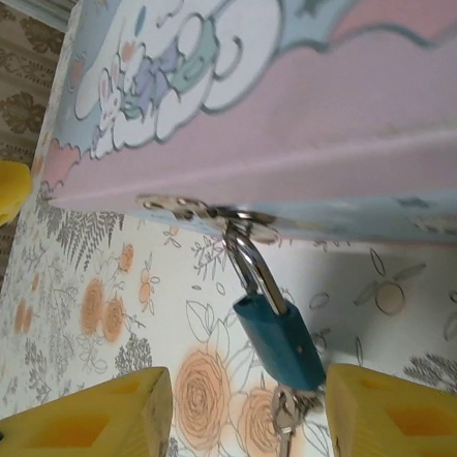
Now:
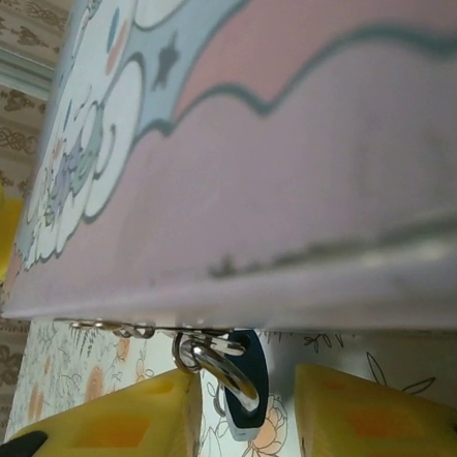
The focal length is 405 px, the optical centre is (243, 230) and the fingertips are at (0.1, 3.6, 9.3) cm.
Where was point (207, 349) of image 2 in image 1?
[247, 240]
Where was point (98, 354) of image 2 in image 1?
[97, 267]
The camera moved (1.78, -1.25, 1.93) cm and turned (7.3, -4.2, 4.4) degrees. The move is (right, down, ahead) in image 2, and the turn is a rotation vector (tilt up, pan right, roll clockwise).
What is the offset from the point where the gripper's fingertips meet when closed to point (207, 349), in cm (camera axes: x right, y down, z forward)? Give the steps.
Match in image 1: (247, 240)
Lens distortion: small
Corrected for the turn = (247, 240) rotated by (-7.3, 4.2, -4.4) degrees = (280, 291)
Shift in x = 280 − 207 = 73 px
Pixels from centre = 280 − 243 = 37 px
Depth = (focal length × move right − pixels from centre × move ahead) ÷ shift = (405 × 1.78 − 37 × 1.93) ÷ 73 = (720.9 − 71.41) ÷ 73 = 649.49 ÷ 73 = 8.9 cm
Right of the camera = (x − centre x) × depth ÷ focal length = (207 − 243) × 8.9 ÷ 405 = -0.8 cm
Down from the camera = (y − centre y) × depth ÷ focal length = (349 − 230) × 8.9 ÷ 405 = 2.6 cm
From the fingertips = (right, down, depth) − fingertips = (-0.8, 2.6, 8.9) − (0.1, 3.6, 9.3) = (-0.9, -1.0, -0.4) cm
Between the fingers? maybe
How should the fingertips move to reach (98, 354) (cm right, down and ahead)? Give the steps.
Match in image 1: (97, 267)
Lens distortion: small
Corrected for the turn = (97, 267) rotated by (-7.3, 4.2, -4.4) degrees = (132, 328)
Shift in x = 132 − 98 = 34 px
Pixels from centre = 132 − 243 = -111 px
Depth = (focal length × move right − pixels from centre × move ahead) ÷ shift = (405 × 1.78 − (-111) × 1.93) ÷ 34 = (720.9 − (-214.23)) ÷ 34 = 935.13 ÷ 34 = 27.5 cm
Right of the camera = (x − centre x) × depth ÷ focal length = (98 − 243) × 27.5 ÷ 405 = -9.8 cm
Down from the camera = (y − centre y) × depth ÷ focal length = (354 − 230) × 27.5 ÷ 405 = 8.4 cm
From the fingertips = (right, down, depth) − fingertips = (-9.8, 8.4, 27.5) − (0.1, 3.6, 9.3) = (-9.9, 4.8, 18.2) cm
Between the fingers? no
